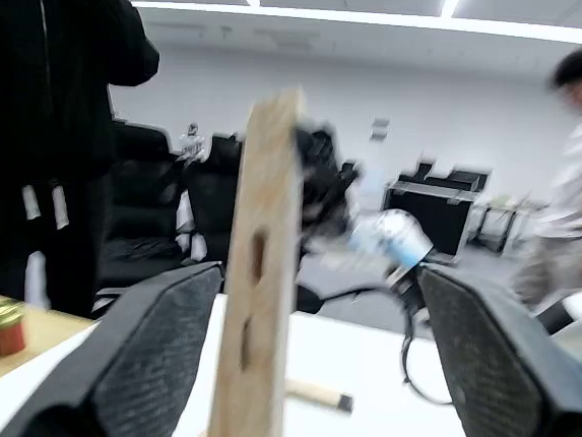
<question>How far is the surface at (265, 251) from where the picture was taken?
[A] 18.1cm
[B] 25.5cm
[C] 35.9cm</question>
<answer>A</answer>
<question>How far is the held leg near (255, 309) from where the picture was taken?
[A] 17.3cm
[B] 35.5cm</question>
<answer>A</answer>
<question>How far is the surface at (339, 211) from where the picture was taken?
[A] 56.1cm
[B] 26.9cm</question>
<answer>B</answer>
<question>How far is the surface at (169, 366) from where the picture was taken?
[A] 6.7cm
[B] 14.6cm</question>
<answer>A</answer>
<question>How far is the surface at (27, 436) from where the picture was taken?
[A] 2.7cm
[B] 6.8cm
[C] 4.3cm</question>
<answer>C</answer>
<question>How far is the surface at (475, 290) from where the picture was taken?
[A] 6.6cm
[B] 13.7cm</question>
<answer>A</answer>
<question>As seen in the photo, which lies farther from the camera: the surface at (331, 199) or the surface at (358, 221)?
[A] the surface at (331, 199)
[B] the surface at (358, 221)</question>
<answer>B</answer>
